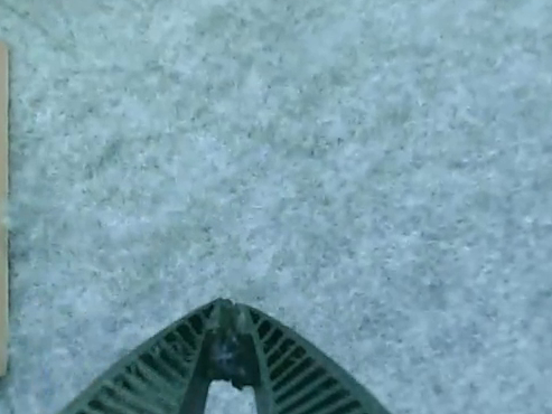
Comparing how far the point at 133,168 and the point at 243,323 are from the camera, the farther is the point at 133,168.
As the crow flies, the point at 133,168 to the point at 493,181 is 11 centimetres.
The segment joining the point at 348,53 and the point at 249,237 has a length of 7 centimetres.
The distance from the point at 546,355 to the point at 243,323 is 8 centimetres.
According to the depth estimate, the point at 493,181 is 15 centimetres from the camera.
